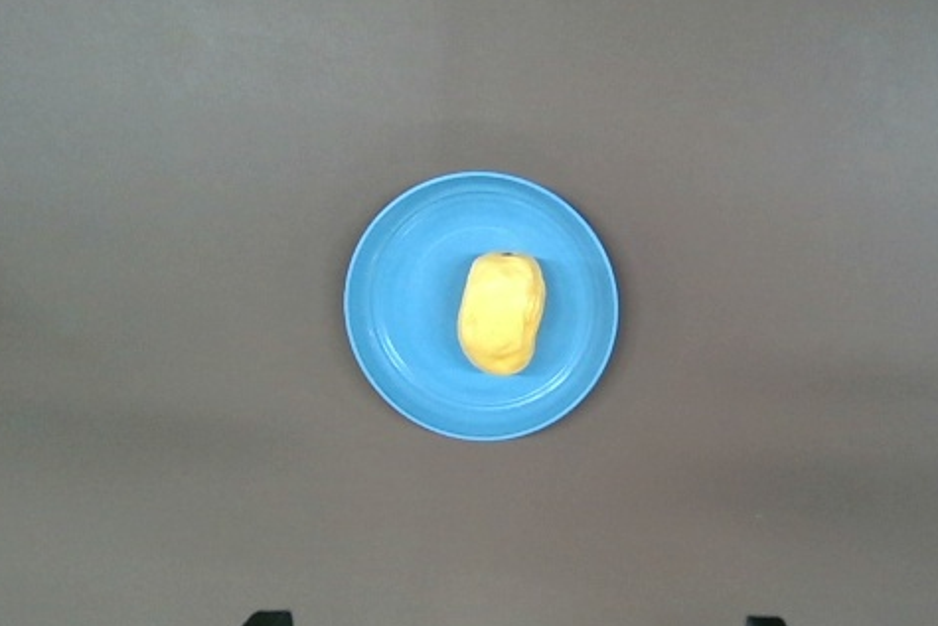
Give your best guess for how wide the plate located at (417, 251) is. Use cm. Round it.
20 cm
